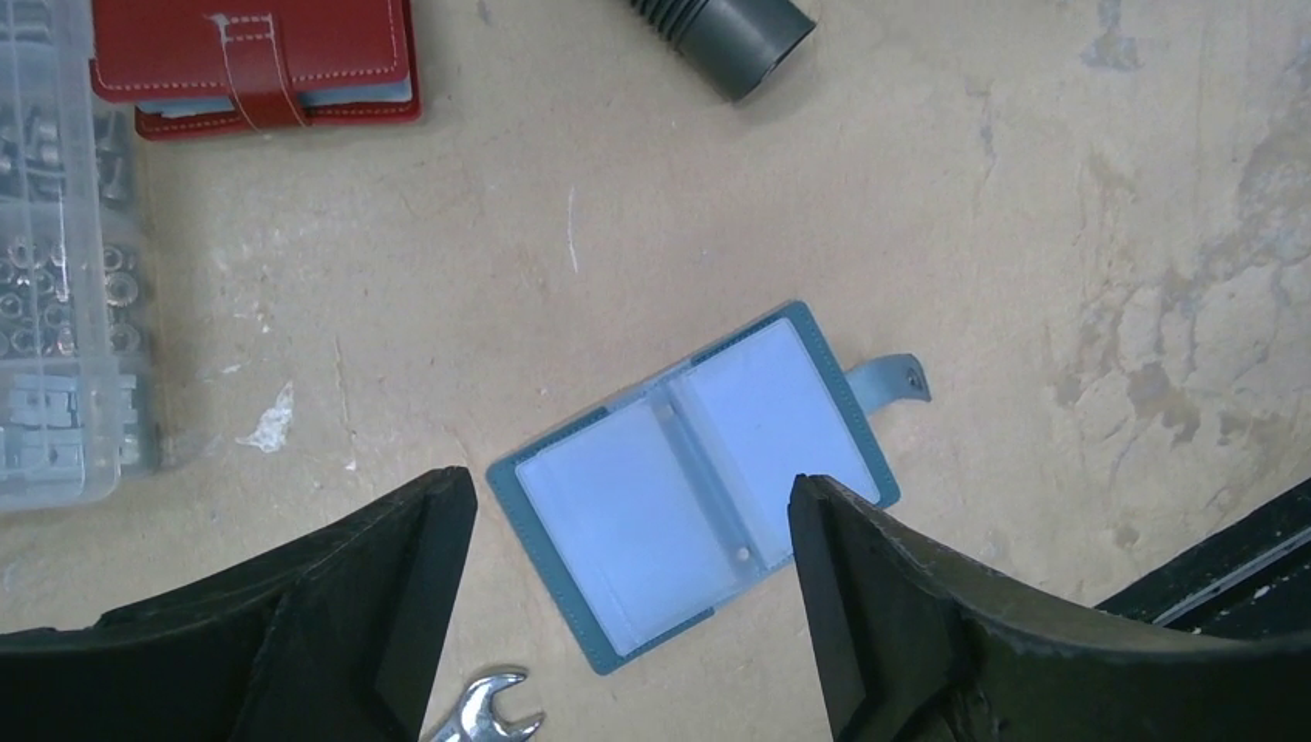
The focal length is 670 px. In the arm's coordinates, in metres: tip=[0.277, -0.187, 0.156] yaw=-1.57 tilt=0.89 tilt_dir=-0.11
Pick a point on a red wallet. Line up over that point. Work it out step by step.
Red wallet: at (224, 65)
Going straight down, the gripper lands at: (600, 444)
Offset right in the image ≈ -0.136 m
Offset up in the image ≈ 0.135 m
Image right, in the arm's axes = (cos(yaw), sin(yaw)) = (cos(-1.57), sin(-1.57)) = (0.001, -1.000)
Image up, in the arm's axes = (-sin(yaw), cos(yaw)) = (1.000, 0.001)
Move = offset right × image right + offset up × image up = -0.136 × (0.001, -1.000) + 0.135 × (1.000, 0.001) = (0.135, 0.136) m
Goal = tip + move = (0.277, -0.187) + (0.135, 0.136) = (0.412, -0.051) m
Length of the move = √(0.135² + 0.136²) = 0.192 m
Already lined up (within 0.02 m)? 0.192 ≥ 0.02, so no
